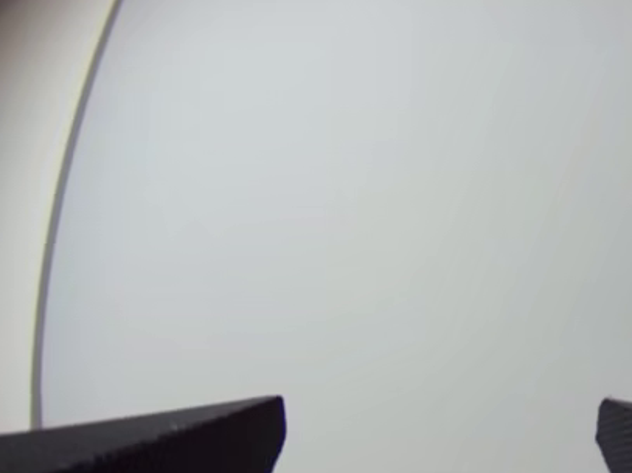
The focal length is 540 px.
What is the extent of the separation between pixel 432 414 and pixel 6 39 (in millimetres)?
1198

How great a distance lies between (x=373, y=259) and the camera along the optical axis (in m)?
0.622

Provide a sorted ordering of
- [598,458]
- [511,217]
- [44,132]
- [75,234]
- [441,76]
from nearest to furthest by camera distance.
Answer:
[598,458]
[511,217]
[441,76]
[75,234]
[44,132]

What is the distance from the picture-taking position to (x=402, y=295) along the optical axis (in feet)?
1.968

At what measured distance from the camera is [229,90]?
758mm

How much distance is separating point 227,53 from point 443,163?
1.251 feet

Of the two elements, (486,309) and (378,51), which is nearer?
(486,309)

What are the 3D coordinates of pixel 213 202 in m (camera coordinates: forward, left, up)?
(0.709, 0.138, 0.046)

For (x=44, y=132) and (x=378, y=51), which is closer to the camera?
(x=378, y=51)

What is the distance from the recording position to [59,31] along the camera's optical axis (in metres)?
0.972

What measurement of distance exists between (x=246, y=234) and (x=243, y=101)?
199 millimetres

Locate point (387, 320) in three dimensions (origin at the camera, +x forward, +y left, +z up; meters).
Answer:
(0.597, -0.080, -0.094)

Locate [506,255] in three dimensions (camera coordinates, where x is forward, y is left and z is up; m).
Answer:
(0.577, -0.213, -0.020)

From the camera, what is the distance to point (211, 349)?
64.9 centimetres

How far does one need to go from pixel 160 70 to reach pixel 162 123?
0.105 metres

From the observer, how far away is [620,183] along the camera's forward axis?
559 millimetres

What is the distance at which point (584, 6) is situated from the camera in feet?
2.099

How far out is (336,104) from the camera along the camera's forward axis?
0.698 m

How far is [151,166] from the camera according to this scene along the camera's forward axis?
760 millimetres

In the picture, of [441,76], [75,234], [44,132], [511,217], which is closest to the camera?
[511,217]

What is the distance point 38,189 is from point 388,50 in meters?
0.633

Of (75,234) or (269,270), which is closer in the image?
(269,270)

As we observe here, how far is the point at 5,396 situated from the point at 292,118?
25.70 inches
